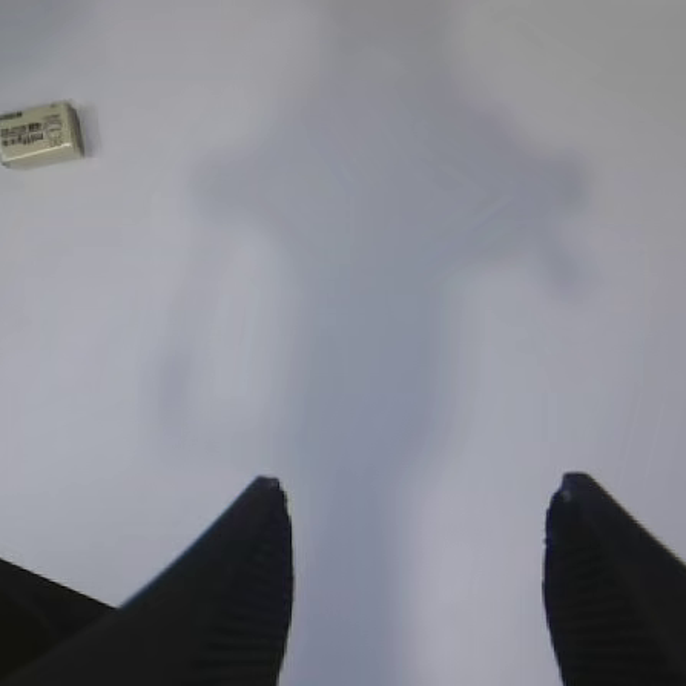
**From the wrist cam's point of view, where is the eraser relative to the gripper's aim, horizontally and vertically? Tell me briefly.**
15.6 centimetres to the left and 1.8 centimetres up, roughly.

**How far ahead of your fingertips is the eraser, counting only the way the gripper faces? Tell me briefly.**
About 23.9 centimetres.

